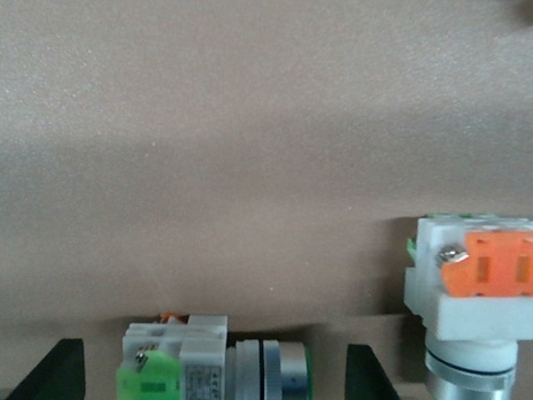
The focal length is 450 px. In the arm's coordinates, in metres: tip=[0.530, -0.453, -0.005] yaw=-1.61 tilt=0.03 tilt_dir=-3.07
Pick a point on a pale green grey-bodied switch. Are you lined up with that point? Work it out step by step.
Pale green grey-bodied switch: pixel (206, 386)
Spot straight below the gripper: (215, 369)
Offset right in the picture ≈ -0.001 m
Offset up in the picture ≈ 0.009 m (as if seen from straight overhead; perspective puts the point's pixel below the landing spot)
Picture right, in the arm's axes = (cos(yaw), sin(yaw)) = (cos(-1.61), sin(-1.61)) = (-0.039, -0.999)
Picture up, in the arm's axes = (-sin(yaw), cos(yaw)) = (0.999, -0.039)
Move = offset right × picture right + offset up × picture up = -0.001 × (-0.039, -0.999) + 0.009 × (0.999, -0.039) = (0.009, 0.001) m
Goal = tip + move = (0.530, -0.453) + (0.009, 0.001) = (0.539, -0.452) m
Length of the move = √(0.009² + 0.001²) = 0.009 m
Lined up (within 0.02 m)? 0.009 < 0.02, so yes
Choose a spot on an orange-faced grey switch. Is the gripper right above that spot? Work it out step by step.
Orange-faced grey switch: pixel (487, 306)
Spot straight below the gripper: (215, 369)
Offset right in the picture ≈ 0.084 m
Offset up in the picture ≈ 0.033 m
Picture right, in the arm's axes = (cos(yaw), sin(yaw)) = (cos(-1.61), sin(-1.61)) = (-0.039, -0.999)
Picture up, in the arm's axes = (-sin(yaw), cos(yaw)) = (0.999, -0.039)
Move = offset right × picture right + offset up × picture up = 0.084 × (-0.039, -0.999) + 0.033 × (0.999, -0.039) = (0.030, -0.085) m
Goal = tip + move = (0.530, -0.453) + (0.030, -0.085) = (0.560, -0.538) m
Length of the move = √(0.030² + (-0.085)²) = 0.090 m
Lined up (within 0.02 m)? 0.090 ≥ 0.02, so no
